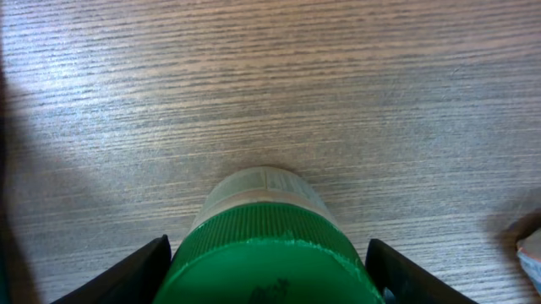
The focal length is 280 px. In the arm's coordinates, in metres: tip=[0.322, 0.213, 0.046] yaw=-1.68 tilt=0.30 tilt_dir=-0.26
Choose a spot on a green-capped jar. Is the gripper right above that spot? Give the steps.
Green-capped jar: at (266, 245)
Going straight down, the gripper lands at: (263, 200)
Offset right in the image ≈ -0.001 m
Offset up in the image ≈ 0.016 m, ignoring height (the point only appears below the landing spot because of the viewpoint)
Image right, in the arm's axes = (cos(yaw), sin(yaw)) = (cos(-1.68), sin(-1.68)) = (-0.109, -0.994)
Image up, in the arm's axes = (-sin(yaw), cos(yaw)) = (0.994, -0.109)
Move = offset right × image right + offset up × image up = -0.001 × (-0.109, -0.994) + 0.016 × (0.994, -0.109) = (0.016, -0.001) m
Goal = tip + move = (0.322, 0.213) + (0.016, -0.001) = (0.338, 0.212) m
Length of the move = √(0.016² + (-0.001)²) = 0.016 m
Lined up (within 0.02 m)? 0.016 < 0.02, so yes
